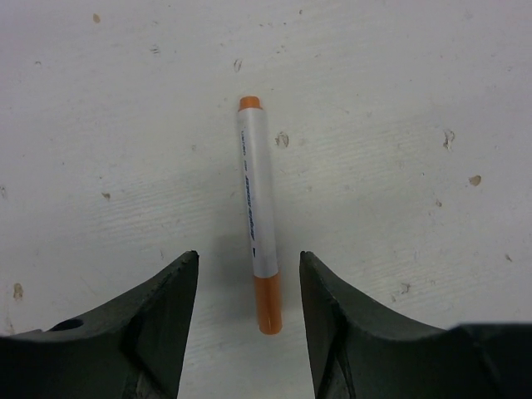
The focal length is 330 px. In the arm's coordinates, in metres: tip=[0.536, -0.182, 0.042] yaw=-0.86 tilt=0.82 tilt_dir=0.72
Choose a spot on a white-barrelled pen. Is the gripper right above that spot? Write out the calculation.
White-barrelled pen: at (256, 200)
Where the gripper would land: (255, 247)
Gap right in the picture ~ 0.000 m
Gap up in the picture ~ 0.025 m
Picture right, in the arm's axes = (cos(yaw), sin(yaw)) = (cos(-0.86), sin(-0.86)) = (0.652, -0.758)
Picture up, in the arm's axes = (-sin(yaw), cos(yaw)) = (0.758, 0.652)
Move = gap right * picture right + gap up * picture up = 0.000 * (0.652, -0.758) + 0.025 * (0.758, 0.652) = (0.019, 0.016) m
Goal = tip + move = (0.536, -0.182) + (0.019, 0.016) = (0.555, -0.166) m
Length of the move = sqrt(0.019**2 + 0.016**2) = 0.025 m
Lined up (within 0.02 m)? 0.025 >= 0.02, so no
